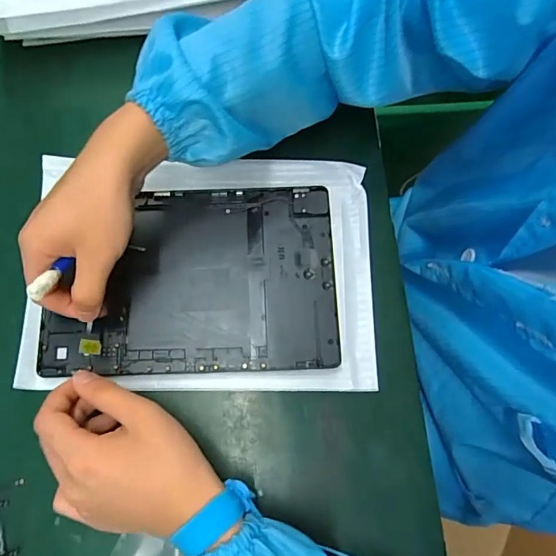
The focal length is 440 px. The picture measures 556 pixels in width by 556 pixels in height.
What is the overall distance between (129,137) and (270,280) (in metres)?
0.15

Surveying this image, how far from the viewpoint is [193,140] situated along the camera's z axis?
0.31 m

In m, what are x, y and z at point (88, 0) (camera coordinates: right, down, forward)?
(-0.161, -0.231, 0.374)

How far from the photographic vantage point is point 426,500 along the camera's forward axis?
0.33m

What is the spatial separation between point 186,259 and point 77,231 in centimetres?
10.4

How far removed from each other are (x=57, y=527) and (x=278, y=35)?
378 mm

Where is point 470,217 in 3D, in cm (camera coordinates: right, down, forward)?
(16.4, -5.0, 38.9)

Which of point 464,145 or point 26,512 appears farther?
point 464,145

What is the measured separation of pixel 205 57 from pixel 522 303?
0.860ft

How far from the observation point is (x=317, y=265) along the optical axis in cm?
36.8

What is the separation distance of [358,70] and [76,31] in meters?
0.26

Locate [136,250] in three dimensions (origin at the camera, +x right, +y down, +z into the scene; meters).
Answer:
(-0.120, -0.022, 0.365)

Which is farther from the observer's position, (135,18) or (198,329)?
(135,18)

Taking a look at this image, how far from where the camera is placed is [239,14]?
1.004ft

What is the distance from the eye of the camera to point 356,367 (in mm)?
343

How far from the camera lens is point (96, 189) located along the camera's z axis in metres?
0.28

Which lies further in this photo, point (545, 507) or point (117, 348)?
point (545, 507)

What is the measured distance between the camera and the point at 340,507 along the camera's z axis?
31.5 centimetres

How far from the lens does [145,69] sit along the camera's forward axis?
283mm

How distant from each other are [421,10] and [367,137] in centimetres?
11.1

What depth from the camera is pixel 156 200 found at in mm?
379
